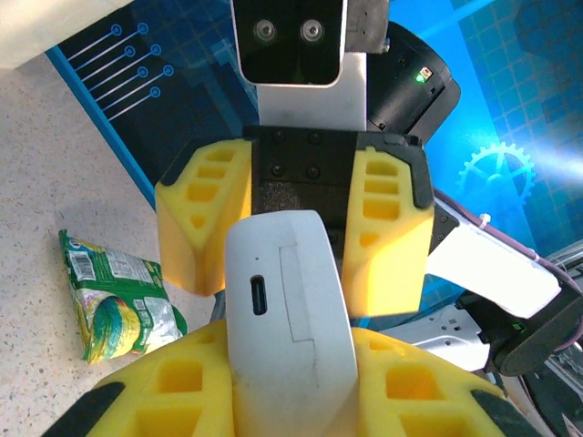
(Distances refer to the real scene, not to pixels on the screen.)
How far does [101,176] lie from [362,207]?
0.480m

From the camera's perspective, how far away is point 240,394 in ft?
0.212

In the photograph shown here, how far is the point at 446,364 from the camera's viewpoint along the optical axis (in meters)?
0.070

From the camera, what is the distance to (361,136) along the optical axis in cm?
14.2

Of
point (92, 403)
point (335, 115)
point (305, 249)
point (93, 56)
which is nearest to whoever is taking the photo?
point (92, 403)

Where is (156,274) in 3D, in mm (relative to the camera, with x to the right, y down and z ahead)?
(-169, 71, 442)

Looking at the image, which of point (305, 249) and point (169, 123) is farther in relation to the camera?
point (169, 123)

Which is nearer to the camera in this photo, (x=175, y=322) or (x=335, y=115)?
(x=335, y=115)

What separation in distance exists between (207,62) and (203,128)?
110 mm

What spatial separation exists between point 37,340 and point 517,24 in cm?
81.2

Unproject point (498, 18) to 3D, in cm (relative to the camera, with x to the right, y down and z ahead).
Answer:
(36.0, -34.6, 60.9)

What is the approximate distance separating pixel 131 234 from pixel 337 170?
40.8cm

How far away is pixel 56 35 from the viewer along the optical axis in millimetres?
391

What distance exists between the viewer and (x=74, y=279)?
32.3 centimetres

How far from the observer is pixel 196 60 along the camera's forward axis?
1.947 ft

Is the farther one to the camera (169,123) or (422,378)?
(169,123)

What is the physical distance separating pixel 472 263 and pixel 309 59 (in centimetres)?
25.0

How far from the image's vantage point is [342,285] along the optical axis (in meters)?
0.092

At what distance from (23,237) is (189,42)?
0.416 m

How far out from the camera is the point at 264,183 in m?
0.164

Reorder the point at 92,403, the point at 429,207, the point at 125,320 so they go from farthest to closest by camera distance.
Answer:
the point at 125,320 → the point at 429,207 → the point at 92,403

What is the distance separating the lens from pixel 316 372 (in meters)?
0.065

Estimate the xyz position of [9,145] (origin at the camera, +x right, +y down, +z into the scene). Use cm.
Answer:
(-28.6, -7.4, 35.6)
